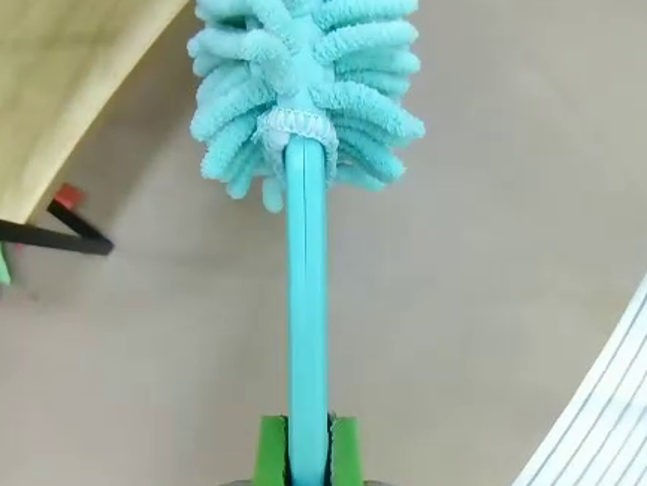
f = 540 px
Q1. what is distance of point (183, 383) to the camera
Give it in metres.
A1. 0.411

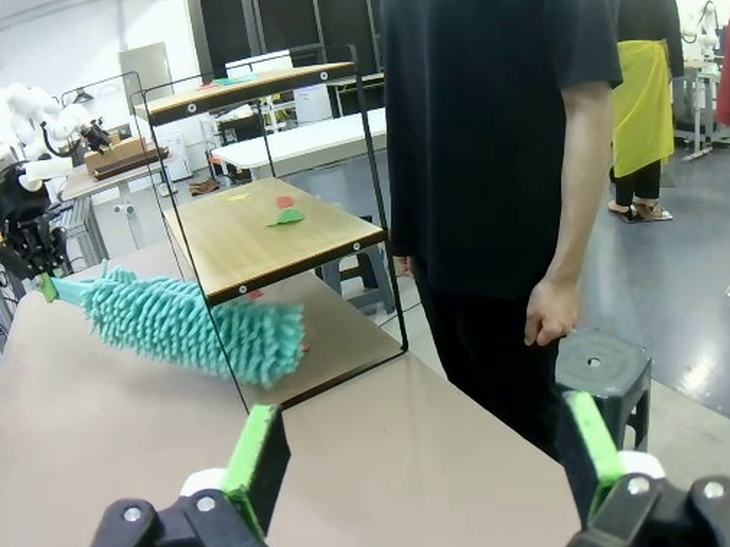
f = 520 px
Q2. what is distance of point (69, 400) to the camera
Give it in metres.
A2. 0.646

